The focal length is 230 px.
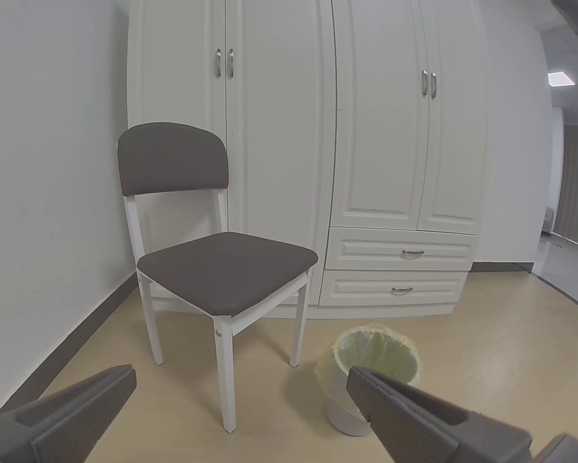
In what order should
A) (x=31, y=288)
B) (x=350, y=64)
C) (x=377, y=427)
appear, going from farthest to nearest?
(x=350, y=64) > (x=31, y=288) > (x=377, y=427)

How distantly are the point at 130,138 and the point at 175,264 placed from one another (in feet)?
1.16

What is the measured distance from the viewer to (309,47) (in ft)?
2.49

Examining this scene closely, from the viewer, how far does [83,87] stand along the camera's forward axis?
2.207 feet

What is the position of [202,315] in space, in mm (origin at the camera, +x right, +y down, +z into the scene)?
(-401, 396, 1006)

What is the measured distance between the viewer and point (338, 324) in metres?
1.04

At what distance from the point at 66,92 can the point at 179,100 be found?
0.47 metres

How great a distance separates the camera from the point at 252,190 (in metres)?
0.88

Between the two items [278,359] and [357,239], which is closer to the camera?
[278,359]

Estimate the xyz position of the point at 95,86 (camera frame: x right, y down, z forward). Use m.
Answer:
(-0.832, -0.700, 0.747)

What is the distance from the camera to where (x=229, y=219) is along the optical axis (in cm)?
89.5

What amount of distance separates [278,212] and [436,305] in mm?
955

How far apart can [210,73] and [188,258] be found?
0.68 meters

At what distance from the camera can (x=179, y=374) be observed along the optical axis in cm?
65.1

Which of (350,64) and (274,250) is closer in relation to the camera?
(274,250)

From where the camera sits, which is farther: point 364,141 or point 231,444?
point 364,141

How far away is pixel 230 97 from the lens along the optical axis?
0.78 metres

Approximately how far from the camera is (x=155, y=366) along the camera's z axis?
0.66m

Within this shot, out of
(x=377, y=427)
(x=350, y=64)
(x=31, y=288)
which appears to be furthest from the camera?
(x=350, y=64)

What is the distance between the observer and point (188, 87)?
2.440 feet

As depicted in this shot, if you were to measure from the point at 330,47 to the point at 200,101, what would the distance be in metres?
0.52

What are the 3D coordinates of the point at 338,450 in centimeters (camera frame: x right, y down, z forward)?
(16.3, 56.7, 47.4)

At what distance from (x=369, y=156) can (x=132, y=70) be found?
3.204ft
